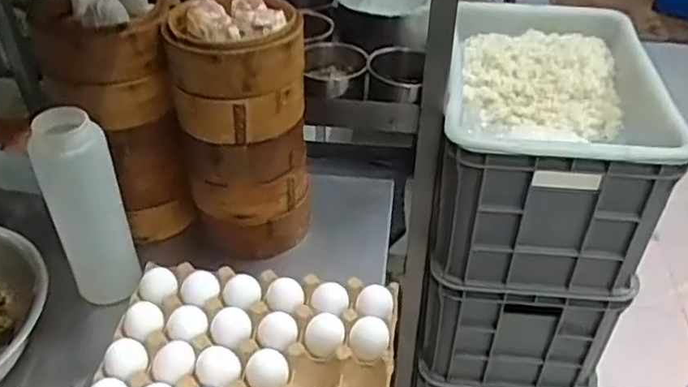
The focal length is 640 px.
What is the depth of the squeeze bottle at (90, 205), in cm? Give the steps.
Edges: (51, 107), (117, 303)
Actual size ≈ 22.1 cm
Size in pixels = √((117 - 51)² + (303 - 107)²) = 207 px
Depth = focal length × actual size / size in pixels = 640 × 22.1 / 207 = 68.3 cm
